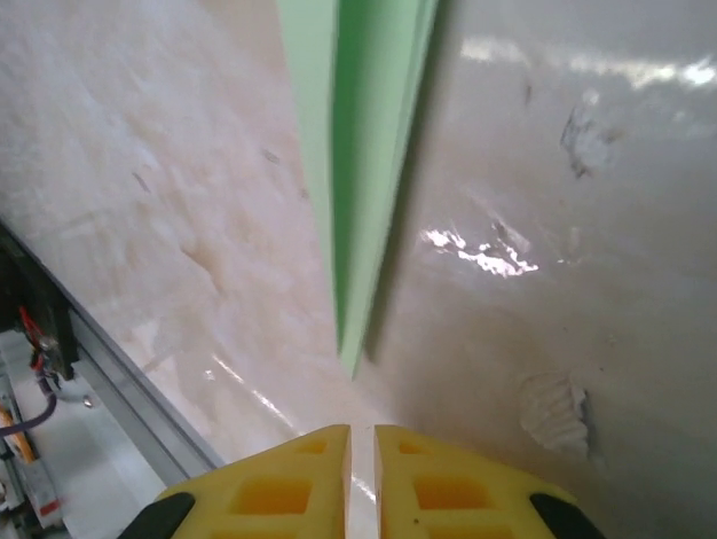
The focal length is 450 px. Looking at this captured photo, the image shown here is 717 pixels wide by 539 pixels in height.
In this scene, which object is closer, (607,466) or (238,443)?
(607,466)

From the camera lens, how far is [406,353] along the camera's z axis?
0.091 m

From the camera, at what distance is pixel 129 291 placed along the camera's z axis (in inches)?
7.59

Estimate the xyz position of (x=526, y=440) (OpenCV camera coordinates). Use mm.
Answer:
(29, 29, 76)

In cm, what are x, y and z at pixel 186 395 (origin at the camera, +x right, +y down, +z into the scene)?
(-6.9, 5.0, 17.9)

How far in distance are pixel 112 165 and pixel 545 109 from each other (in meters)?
0.162

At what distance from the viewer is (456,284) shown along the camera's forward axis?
0.257ft

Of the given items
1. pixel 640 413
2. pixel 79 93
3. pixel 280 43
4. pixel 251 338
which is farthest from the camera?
pixel 79 93

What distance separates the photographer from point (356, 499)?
0.115 metres

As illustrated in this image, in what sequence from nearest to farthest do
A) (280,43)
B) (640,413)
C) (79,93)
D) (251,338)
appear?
(640,413) → (280,43) → (251,338) → (79,93)

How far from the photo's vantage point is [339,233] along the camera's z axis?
3.57 inches

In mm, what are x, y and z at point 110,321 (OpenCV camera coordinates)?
(-125, 26, 226)

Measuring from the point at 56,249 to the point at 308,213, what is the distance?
0.755 feet

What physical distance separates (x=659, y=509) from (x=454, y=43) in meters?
0.075

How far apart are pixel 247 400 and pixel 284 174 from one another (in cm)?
7.8

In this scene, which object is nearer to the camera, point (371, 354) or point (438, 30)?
point (438, 30)

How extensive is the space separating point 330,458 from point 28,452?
77.5 centimetres

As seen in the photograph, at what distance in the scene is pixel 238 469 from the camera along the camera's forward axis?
70 millimetres

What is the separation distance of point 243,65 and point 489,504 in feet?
0.326

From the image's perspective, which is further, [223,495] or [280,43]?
[280,43]

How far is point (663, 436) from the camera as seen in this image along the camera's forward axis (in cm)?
6.1

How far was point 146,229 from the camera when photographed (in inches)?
6.46

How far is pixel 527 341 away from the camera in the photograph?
7.2 centimetres
